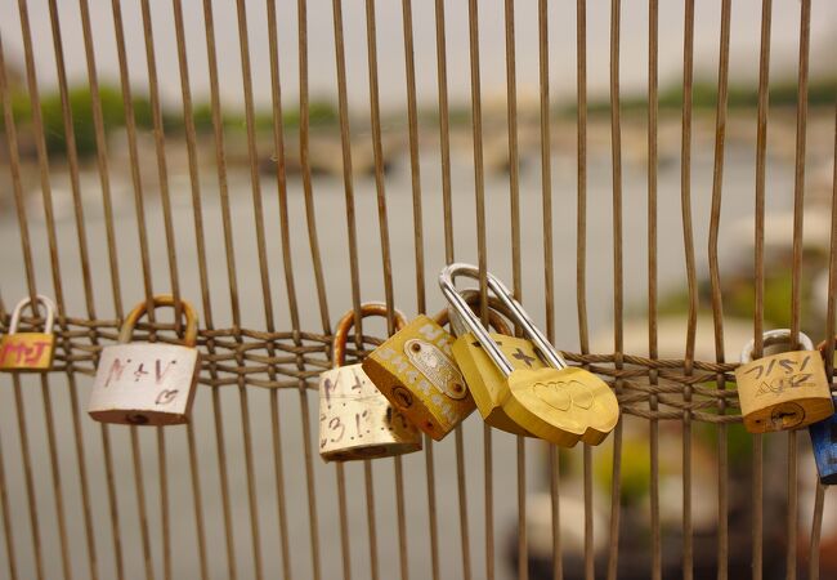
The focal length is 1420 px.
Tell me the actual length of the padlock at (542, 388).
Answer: 7.8 cm
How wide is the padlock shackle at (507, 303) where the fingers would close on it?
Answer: 2.0 cm
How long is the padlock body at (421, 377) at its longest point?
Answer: 3.9 cm
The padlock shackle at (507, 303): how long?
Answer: 5.6 cm
